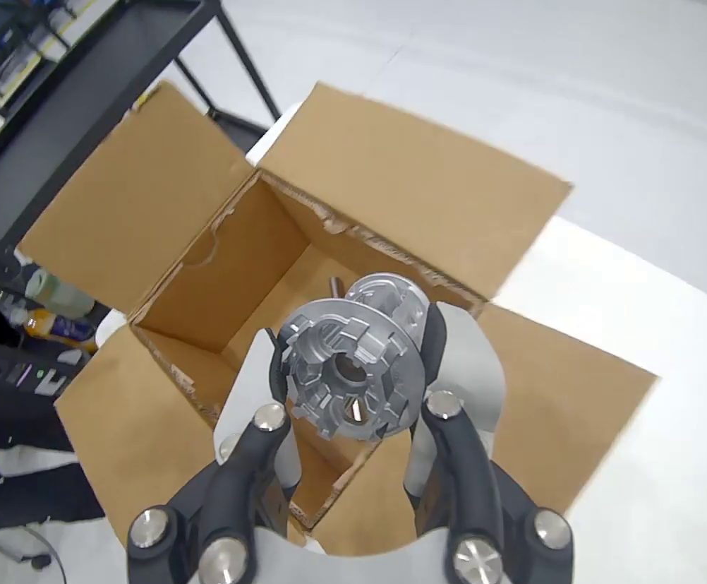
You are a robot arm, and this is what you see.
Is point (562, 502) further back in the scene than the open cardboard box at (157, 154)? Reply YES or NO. NO.
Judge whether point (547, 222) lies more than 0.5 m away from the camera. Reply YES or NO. NO.
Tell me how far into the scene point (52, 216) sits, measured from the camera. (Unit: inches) 13.2 in.
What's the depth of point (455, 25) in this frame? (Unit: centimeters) 157.0 cm.
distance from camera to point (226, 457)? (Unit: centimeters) 7.7 cm.
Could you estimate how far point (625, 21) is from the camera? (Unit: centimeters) 131.1 cm.
